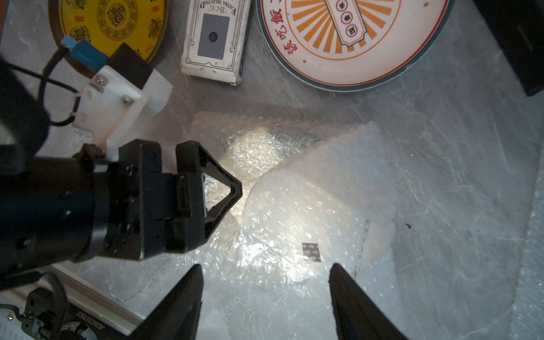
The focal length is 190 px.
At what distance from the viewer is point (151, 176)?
0.115 metres

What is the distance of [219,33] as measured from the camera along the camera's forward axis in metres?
0.201

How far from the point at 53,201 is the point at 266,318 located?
9.62 inches

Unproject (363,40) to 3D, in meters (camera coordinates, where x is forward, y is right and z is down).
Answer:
(0.196, 0.100, -0.120)

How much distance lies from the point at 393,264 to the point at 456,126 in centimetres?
15.1

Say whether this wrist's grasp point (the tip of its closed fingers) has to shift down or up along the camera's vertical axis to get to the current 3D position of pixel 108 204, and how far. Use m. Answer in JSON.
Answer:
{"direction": "up", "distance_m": 0.029}

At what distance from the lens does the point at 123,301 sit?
0.885 ft

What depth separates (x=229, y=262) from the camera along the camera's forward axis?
242 mm

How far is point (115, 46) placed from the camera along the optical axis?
23.1cm

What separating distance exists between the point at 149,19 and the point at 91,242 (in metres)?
0.234

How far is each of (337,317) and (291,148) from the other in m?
0.157

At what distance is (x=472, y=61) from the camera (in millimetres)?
188

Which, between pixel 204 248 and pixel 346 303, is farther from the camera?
pixel 204 248

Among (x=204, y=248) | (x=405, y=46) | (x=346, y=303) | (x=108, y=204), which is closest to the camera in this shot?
(x=346, y=303)

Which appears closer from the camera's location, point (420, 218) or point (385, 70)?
point (385, 70)

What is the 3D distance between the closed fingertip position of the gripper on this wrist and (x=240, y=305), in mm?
193

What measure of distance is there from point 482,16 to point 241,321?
407mm

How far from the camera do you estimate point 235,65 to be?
20.2 centimetres

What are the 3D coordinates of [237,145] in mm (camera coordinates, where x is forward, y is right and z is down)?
(228, -35, -23)

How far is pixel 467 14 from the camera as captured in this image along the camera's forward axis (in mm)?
185

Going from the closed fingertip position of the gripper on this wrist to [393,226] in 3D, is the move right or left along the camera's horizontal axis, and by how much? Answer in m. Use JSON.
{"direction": "right", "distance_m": 0.139}

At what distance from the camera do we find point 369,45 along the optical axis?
0.195 metres

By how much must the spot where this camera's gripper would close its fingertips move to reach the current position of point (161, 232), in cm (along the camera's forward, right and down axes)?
(1.9, -6.4, -1.4)

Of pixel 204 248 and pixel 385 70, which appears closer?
pixel 385 70

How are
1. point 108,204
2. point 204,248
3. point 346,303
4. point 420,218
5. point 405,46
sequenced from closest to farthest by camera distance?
point 346,303
point 108,204
point 405,46
point 420,218
point 204,248

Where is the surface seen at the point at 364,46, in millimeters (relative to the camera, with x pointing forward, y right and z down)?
(196, 101, -115)

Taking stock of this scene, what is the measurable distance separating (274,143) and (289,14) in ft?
0.421
